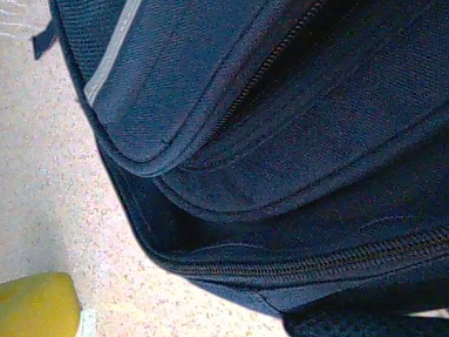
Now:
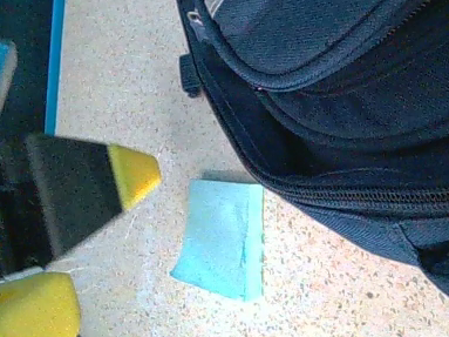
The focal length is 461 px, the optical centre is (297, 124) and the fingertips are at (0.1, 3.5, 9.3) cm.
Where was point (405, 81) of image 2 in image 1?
[259, 160]
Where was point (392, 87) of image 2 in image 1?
[251, 164]
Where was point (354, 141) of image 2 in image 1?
[227, 214]
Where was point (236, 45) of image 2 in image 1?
[110, 133]
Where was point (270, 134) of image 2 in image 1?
[162, 212]
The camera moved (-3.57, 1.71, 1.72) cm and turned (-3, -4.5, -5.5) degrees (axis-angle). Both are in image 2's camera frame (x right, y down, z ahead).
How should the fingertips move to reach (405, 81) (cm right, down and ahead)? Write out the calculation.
In image 1: (259, 160)
Lens distortion: small
Corrected for the turn = (259, 160) rotated by (3, 4.5, 5.5) degrees = (293, 134)
Disparity in x = 293 - 405 = -112 px
Pixels from centre = 293 - 297 = -4 px
Depth = (focal length * move right - pixels from centre * move ahead) / disparity = (461 * (-3.57) - (-4) * 1.72) / (-112) = (-1645.77 - (-6.88)) / (-112) = -1638.89 / (-112) = 14.6 cm
Right of the camera = (x - centre x) * depth / focal length = (405 - 297) * 14.6 / 461 = 3.4 cm
Down from the camera = (y - centre y) * depth / focal length = (81 - 124) * 14.6 / 461 = -1.4 cm
From the fingertips = (right, down, depth) - fingertips = (3.4, -1.4, 14.6) - (0.1, 3.5, 9.3) = (3.3, -4.9, 5.3) cm
Between the fingers? no
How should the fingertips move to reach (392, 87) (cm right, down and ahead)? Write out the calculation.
In image 1: (251, 164)
Lens distortion: small
Corrected for the turn = (251, 164) rotated by (3, 4.5, 5.5) degrees = (285, 137)
Disparity in x = 285 - 392 = -107 px
Pixels from centre = 285 - 297 = -12 px
Depth = (focal length * move right - pixels from centre * move ahead) / disparity = (461 * (-3.57) - (-12) * 1.72) / (-107) = (-1645.77 - (-20.64)) / (-107) = -1625.13 / (-107) = 15.2 cm
Right of the camera = (x - centre x) * depth / focal length = (392 - 297) * 15.2 / 461 = 3.1 cm
Down from the camera = (y - centre y) * depth / focal length = (87 - 124) * 15.2 / 461 = -1.2 cm
From the fingertips = (right, down, depth) - fingertips = (3.1, -1.2, 15.2) - (0.1, 3.5, 9.3) = (3.0, -4.7, 5.9) cm
Between the fingers? no
